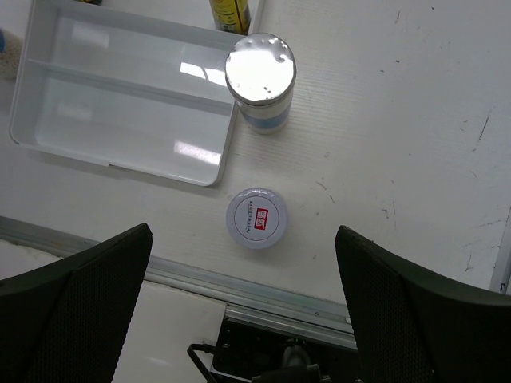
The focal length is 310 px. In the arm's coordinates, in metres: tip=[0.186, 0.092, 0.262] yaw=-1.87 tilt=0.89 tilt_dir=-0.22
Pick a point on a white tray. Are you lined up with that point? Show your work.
White tray: at (121, 88)
Going straight down, the gripper lands at: (263, 212)
Offset right in the picture ≈ -0.193 m
Offset up in the picture ≈ 0.156 m
Picture right, in the arm's axes = (cos(yaw), sin(yaw)) = (cos(-1.87), sin(-1.87)) = (-0.295, -0.956)
Picture up, in the arm's axes = (-sin(yaw), cos(yaw)) = (0.956, -0.295)
Move = offset right × picture right + offset up × picture up = -0.193 × (-0.295, -0.956) + 0.156 × (0.956, -0.295) = (0.206, 0.138) m
Target = tip + move = (0.186, 0.092) + (0.206, 0.138) = (0.392, 0.230) m
Distance to move = √(0.206² + 0.138²) = 0.248 m
Lined up (within 0.02 m)? 0.248 ≥ 0.02, so no
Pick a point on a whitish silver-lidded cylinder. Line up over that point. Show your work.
Whitish silver-lidded cylinder: at (259, 64)
Going straight down, the gripper lands at: (263, 212)
Offset right in the picture ≈ 0.000 m
Offset up in the picture ≈ 0.123 m
Picture right, in the arm's axes = (cos(yaw), sin(yaw)) = (cos(-1.87), sin(-1.87)) = (-0.295, -0.956)
Picture up, in the arm's axes = (-sin(yaw), cos(yaw)) = (0.956, -0.295)
Move = offset right × picture right + offset up × picture up = 0.000 × (-0.295, -0.956) + 0.123 × (0.956, -0.295) = (0.118, -0.036) m
Target = tip + move = (0.186, 0.092) + (0.118, -0.036) = (0.304, 0.056) m
Distance to move = √(0.118² + (-0.036)²) = 0.123 m
Lined up before the move (within 0.02 m)? 0.123 ≥ 0.02, so no
